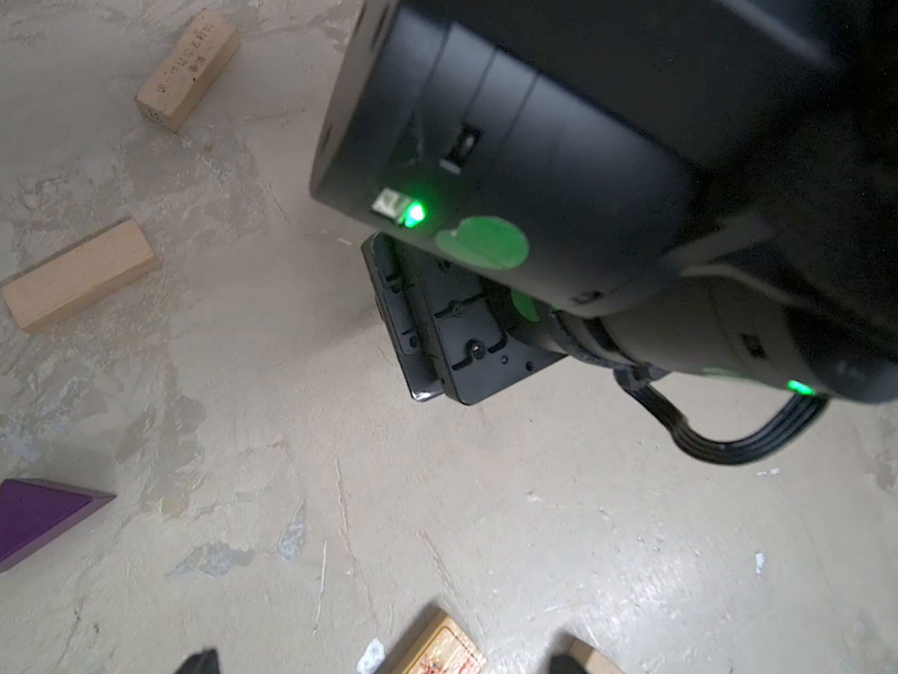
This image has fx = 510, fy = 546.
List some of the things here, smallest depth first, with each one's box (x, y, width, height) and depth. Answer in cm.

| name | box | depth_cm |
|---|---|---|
| wooden block | [2, 220, 159, 113] | 27.5 |
| wooden block | [136, 9, 104, 123] | 30.7 |

